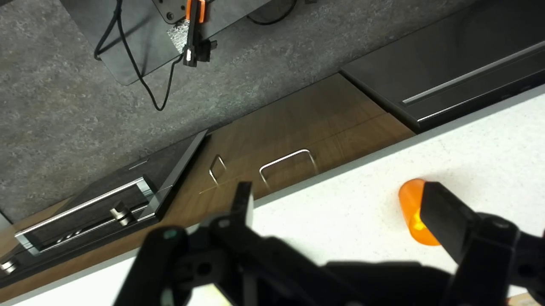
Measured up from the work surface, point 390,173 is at 0.0 cm.
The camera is 43.0 cm above the work surface.
